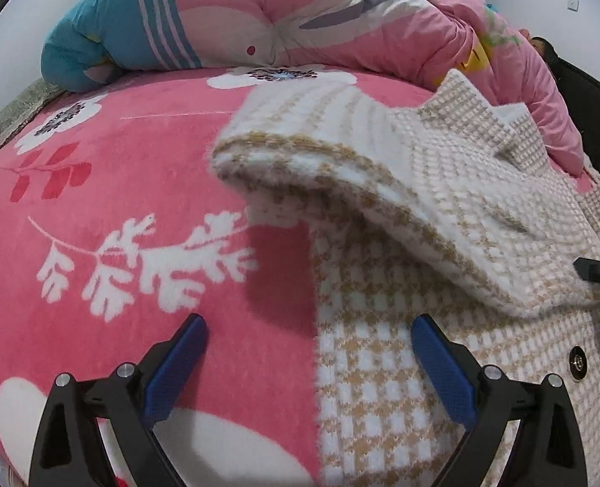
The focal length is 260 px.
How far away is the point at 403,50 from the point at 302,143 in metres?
0.502

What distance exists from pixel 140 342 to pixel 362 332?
0.332ft

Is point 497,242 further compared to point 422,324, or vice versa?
point 497,242

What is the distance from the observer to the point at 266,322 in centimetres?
11.1

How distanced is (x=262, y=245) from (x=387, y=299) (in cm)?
7.0

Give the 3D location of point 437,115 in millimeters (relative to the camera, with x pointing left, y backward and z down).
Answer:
(-167, -256, -158)

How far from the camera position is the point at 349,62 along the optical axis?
0.422 metres

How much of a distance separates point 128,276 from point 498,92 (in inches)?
28.14

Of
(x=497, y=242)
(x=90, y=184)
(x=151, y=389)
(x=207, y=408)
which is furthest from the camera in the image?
(x=90, y=184)

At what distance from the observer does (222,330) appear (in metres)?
0.106

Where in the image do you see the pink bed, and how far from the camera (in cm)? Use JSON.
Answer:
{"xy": [109, 183], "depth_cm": 16.2}

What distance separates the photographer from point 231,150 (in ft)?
0.278

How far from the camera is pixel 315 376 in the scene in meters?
0.097

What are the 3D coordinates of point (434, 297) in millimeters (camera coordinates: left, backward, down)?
(-69, -118, 28)

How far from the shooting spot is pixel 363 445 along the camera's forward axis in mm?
74

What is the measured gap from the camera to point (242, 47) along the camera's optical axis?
380mm

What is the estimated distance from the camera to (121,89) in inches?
13.54

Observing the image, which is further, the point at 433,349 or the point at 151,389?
the point at 433,349
